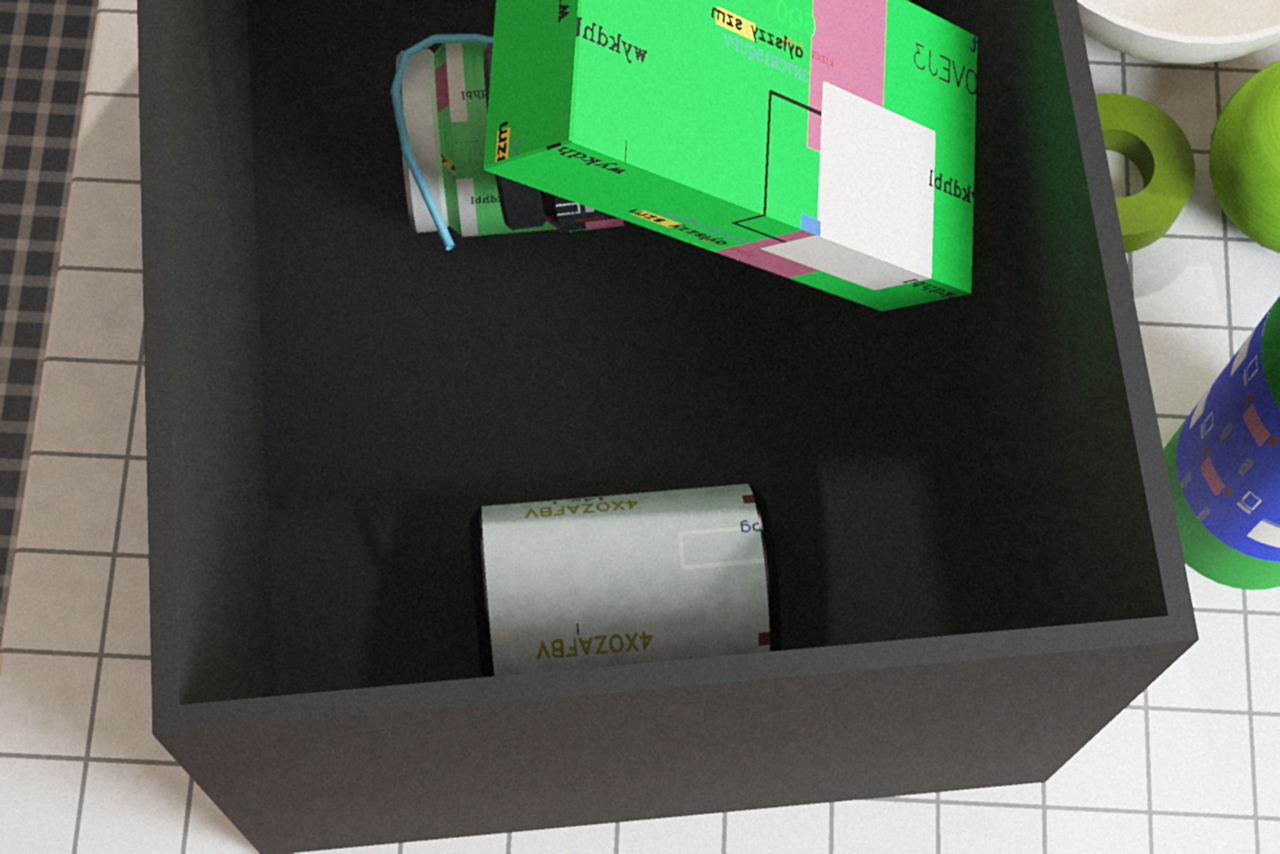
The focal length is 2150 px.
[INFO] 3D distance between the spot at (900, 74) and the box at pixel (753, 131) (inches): 3.1
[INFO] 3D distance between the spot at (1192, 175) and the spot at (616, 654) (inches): 12.9
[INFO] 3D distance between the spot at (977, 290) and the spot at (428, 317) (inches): 8.8
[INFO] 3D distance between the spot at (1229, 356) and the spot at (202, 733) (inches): 18.8
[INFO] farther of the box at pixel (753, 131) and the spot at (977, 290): spot at (977, 290)
